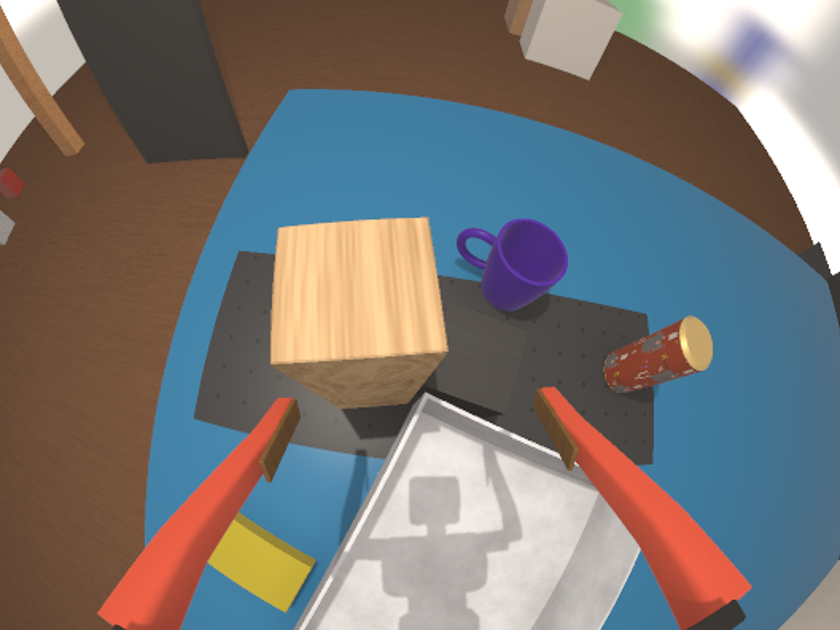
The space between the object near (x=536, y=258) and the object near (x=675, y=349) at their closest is 11 centimetres.
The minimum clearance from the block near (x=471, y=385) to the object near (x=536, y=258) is 4 centimetres.
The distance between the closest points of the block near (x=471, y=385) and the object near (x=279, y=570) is 20 centimetres.
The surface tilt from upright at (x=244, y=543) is 90°.
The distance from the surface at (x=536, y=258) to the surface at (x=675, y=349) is 18 centimetres.
